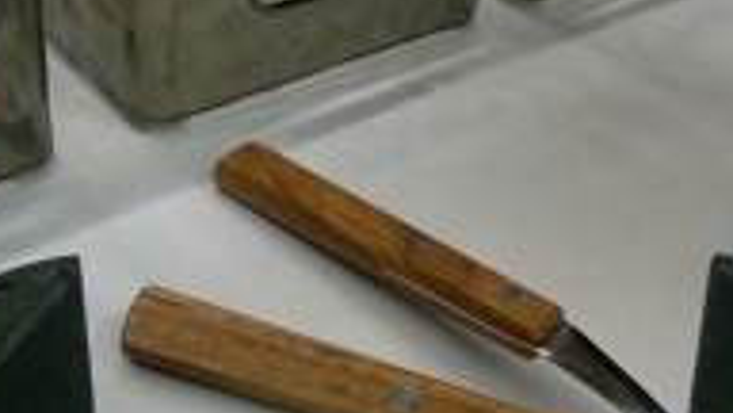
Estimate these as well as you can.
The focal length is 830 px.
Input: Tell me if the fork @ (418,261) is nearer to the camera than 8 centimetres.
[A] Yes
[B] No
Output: B
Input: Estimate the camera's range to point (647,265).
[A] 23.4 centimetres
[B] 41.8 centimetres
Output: A
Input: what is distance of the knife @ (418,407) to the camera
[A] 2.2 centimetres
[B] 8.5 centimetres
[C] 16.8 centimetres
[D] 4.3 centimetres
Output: C
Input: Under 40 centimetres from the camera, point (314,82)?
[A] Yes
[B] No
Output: A
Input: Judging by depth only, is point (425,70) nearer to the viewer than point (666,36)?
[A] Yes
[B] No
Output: A
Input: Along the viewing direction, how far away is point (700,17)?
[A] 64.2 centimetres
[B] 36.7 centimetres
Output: B
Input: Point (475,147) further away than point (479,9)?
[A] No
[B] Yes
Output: A
